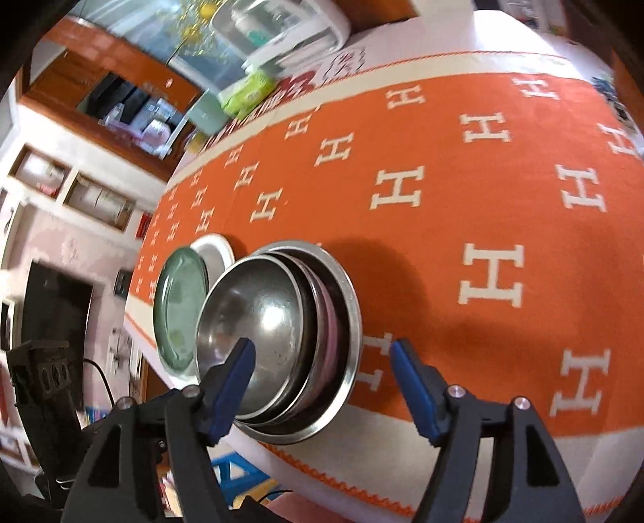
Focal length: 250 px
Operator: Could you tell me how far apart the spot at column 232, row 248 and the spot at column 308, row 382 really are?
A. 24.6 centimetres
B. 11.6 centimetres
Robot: A. 24.6 centimetres
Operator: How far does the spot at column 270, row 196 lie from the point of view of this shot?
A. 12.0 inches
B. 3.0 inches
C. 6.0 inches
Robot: A. 12.0 inches
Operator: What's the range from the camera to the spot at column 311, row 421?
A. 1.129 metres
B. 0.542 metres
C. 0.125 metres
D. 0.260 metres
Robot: C. 0.125 metres
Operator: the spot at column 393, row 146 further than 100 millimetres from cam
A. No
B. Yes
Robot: B. Yes
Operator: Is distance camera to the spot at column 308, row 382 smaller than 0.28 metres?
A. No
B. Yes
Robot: B. Yes
